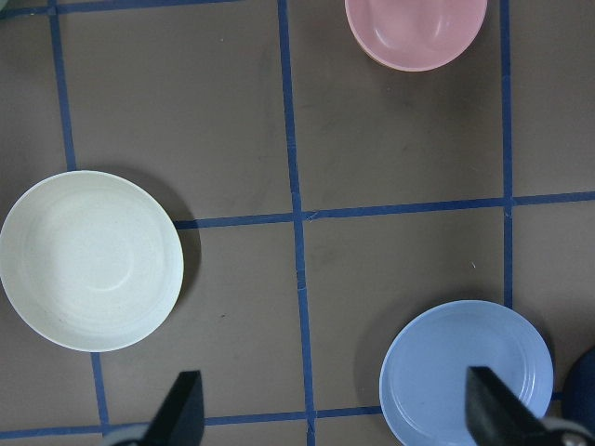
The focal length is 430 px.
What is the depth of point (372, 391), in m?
0.514
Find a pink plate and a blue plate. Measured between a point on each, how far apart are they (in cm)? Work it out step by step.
Pink plate: pixel (407, 34), depth ≈ 45.9 cm
Blue plate: pixel (459, 334), depth ≈ 50.2 cm
Gap across the image ≈ 34.0 cm
Depth gap = 50.2 - 45.9 = 4.3 cm
Total distance = √(gap across the image² + depth gap²) = √(34.0² + 4.3²) = 34.3 cm
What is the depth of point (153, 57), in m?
0.464
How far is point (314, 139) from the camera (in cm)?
47.8
